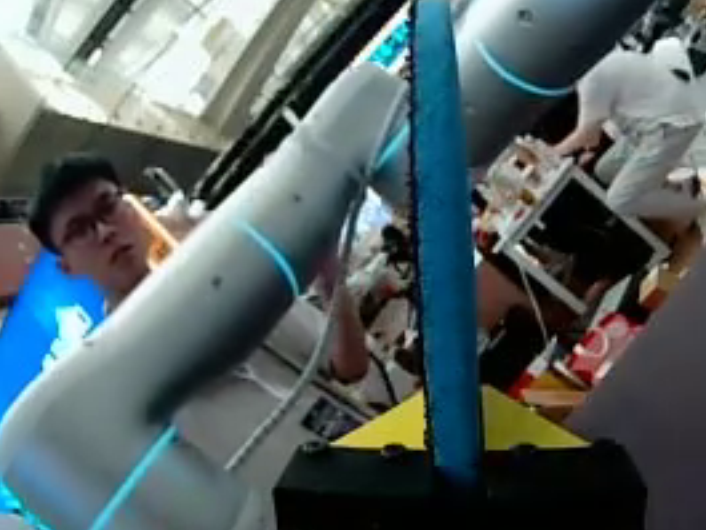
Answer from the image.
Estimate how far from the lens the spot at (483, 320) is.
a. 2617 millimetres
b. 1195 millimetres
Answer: a.
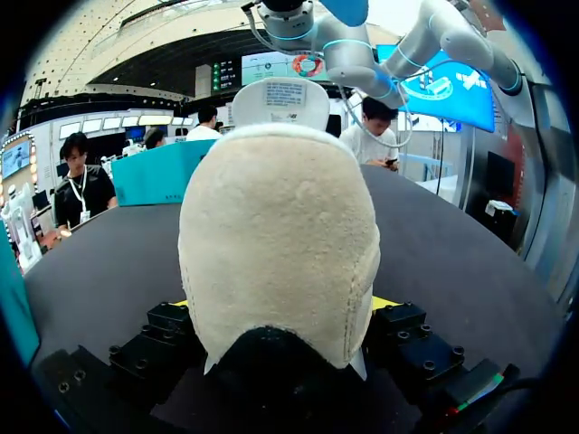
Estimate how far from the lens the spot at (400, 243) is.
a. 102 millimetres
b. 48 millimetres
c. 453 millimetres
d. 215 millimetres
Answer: d.
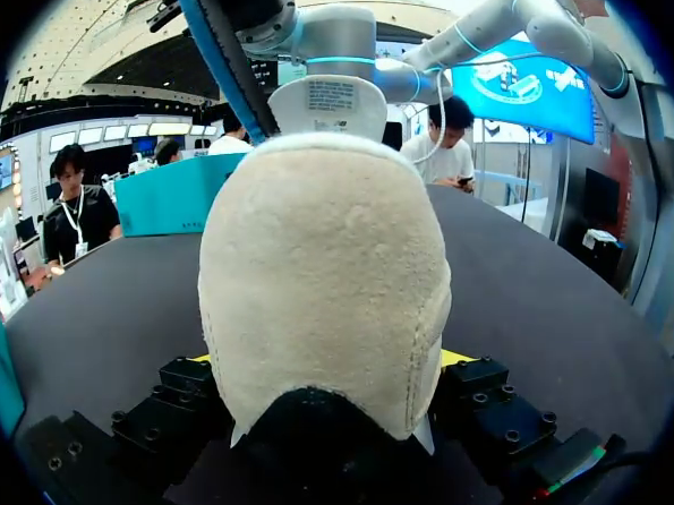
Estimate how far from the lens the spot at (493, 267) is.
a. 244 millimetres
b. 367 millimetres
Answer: a.
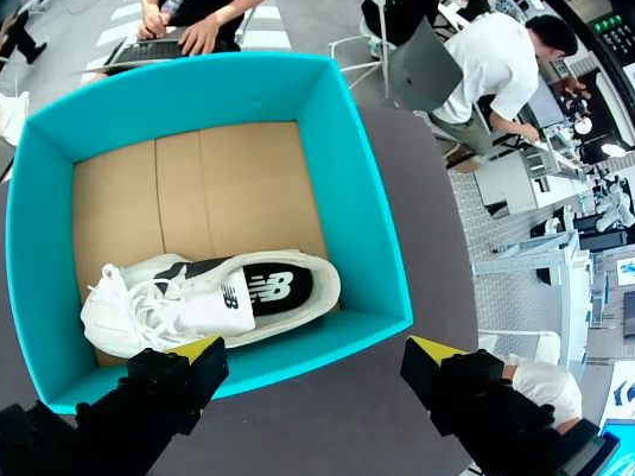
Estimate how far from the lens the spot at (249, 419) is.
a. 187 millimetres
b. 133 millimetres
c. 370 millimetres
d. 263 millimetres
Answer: d.
